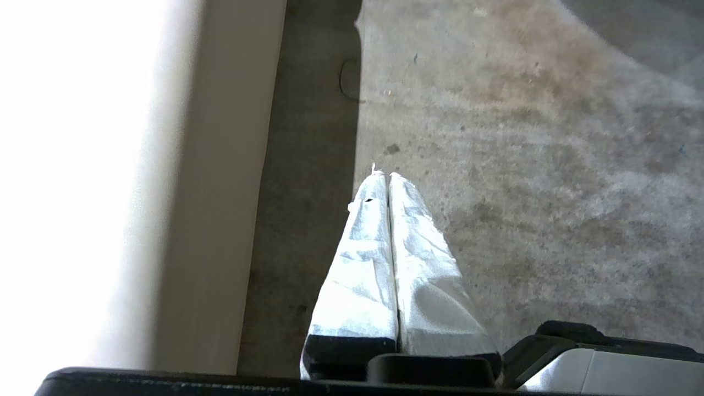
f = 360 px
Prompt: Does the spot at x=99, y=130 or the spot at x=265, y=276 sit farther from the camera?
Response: the spot at x=265, y=276

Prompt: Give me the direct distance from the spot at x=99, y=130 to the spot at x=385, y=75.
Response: 22.5in

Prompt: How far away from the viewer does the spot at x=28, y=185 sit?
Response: 8.1in

